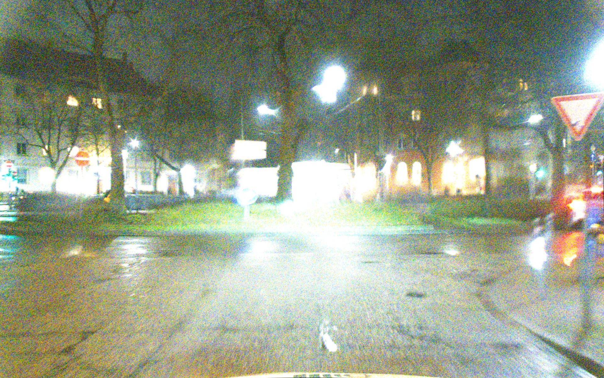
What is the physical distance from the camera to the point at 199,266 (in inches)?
390

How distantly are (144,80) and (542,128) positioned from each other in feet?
54.9

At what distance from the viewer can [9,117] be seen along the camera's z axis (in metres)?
55.9

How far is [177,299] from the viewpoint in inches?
277

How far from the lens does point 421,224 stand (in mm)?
17650

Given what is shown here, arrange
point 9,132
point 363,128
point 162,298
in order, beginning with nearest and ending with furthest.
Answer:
point 162,298, point 363,128, point 9,132

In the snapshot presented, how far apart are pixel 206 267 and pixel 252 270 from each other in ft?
3.36

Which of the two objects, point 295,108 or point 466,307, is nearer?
point 466,307

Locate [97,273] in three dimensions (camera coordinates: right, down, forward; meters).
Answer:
(-3.87, 1.54, 9.39)

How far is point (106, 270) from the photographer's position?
31.5 feet

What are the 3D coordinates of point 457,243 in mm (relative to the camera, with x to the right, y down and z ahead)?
(4019, 1469, 13593)

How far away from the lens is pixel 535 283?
6.91 meters

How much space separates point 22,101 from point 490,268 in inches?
2372

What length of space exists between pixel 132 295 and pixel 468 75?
1851 cm

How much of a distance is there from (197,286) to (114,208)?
1380 cm

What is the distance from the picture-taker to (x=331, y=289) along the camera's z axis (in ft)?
25.1

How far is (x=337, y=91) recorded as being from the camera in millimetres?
21276

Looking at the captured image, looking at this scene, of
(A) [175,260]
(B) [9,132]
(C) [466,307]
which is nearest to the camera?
(C) [466,307]

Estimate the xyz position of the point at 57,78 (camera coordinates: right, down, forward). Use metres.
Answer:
(-9.76, -3.99, 19.86)

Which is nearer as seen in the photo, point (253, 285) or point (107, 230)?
point (253, 285)

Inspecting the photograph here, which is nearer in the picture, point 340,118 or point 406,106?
point 406,106

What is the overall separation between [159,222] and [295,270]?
10206 mm

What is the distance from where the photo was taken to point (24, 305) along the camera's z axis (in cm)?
705
